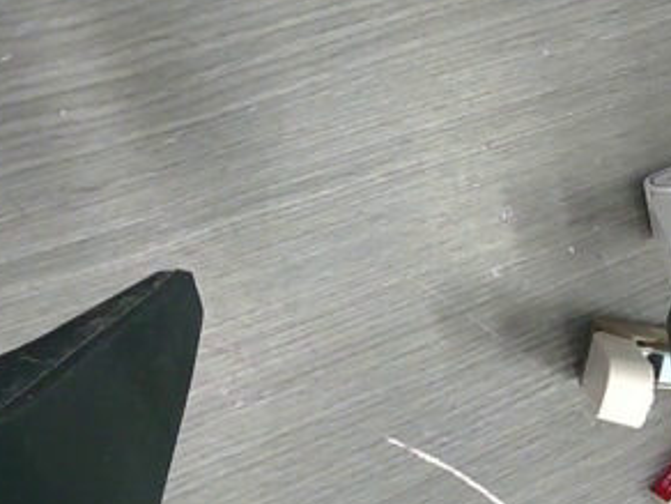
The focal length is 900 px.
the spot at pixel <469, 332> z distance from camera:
14 inches
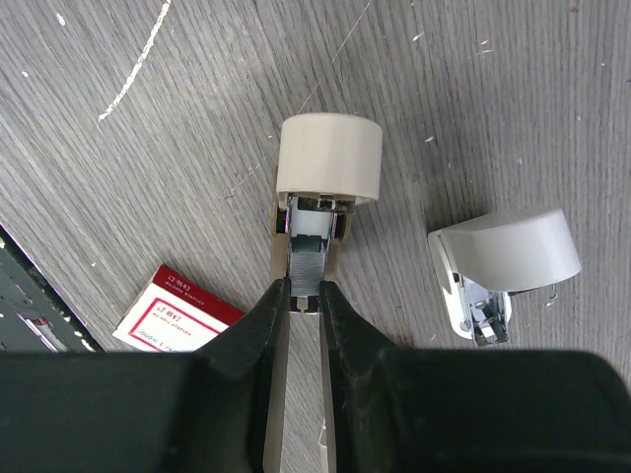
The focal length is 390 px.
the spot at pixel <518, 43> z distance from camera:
5 inches
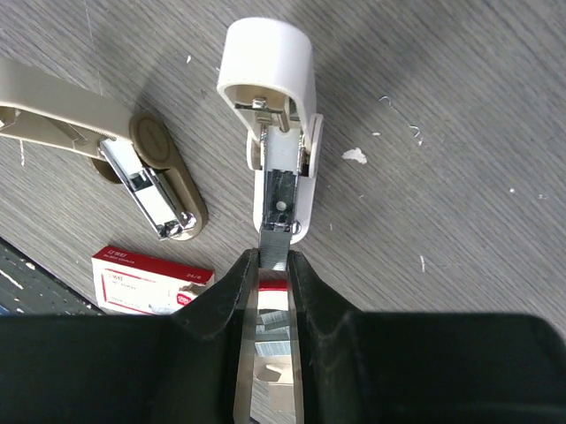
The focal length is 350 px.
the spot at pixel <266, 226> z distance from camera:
6 inches
